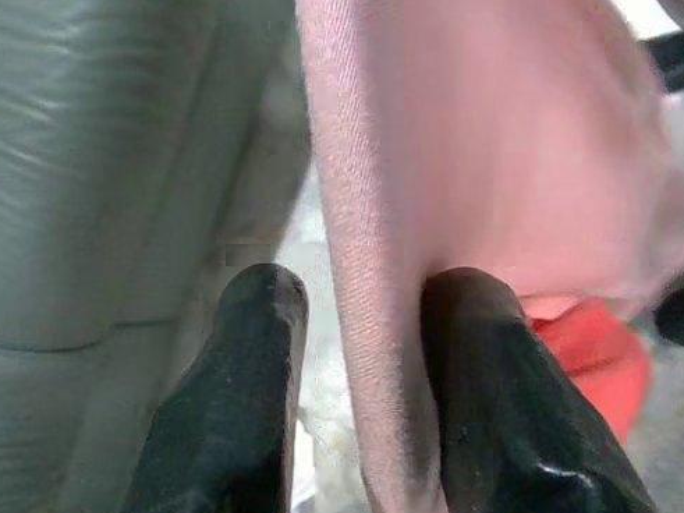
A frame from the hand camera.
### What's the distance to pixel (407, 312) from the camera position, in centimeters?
7.6 cm

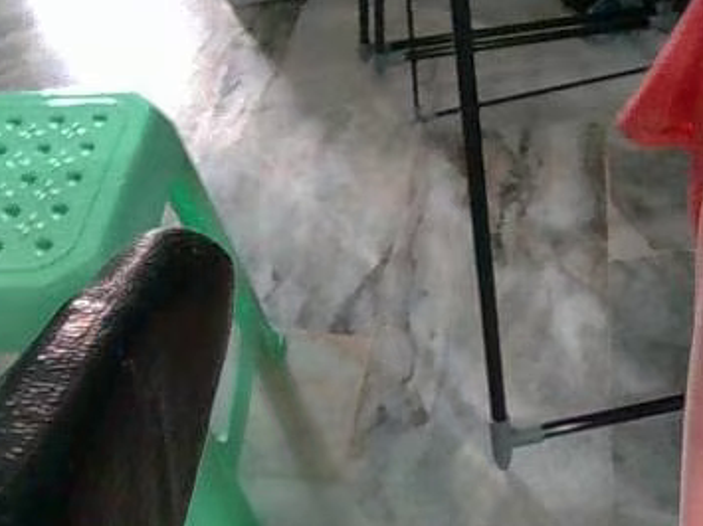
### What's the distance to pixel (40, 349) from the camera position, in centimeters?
7.3 cm

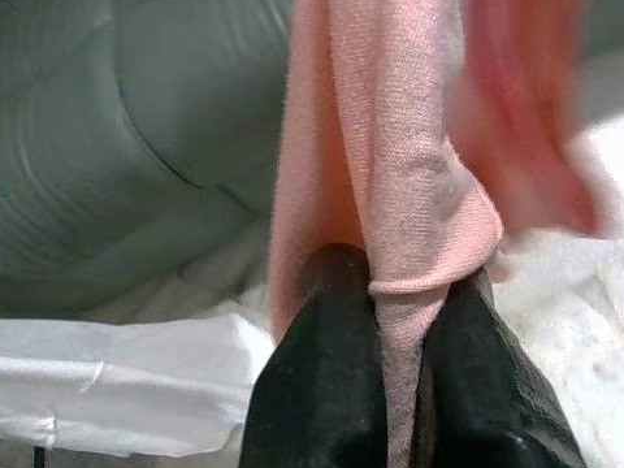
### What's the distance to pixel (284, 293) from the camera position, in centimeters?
10.1 cm

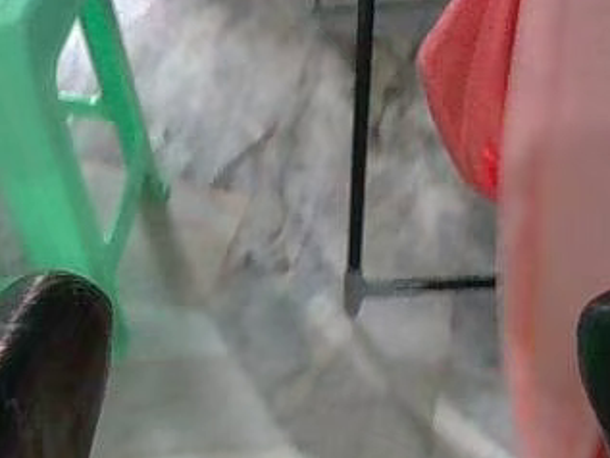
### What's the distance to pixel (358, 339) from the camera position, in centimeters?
89.8 cm

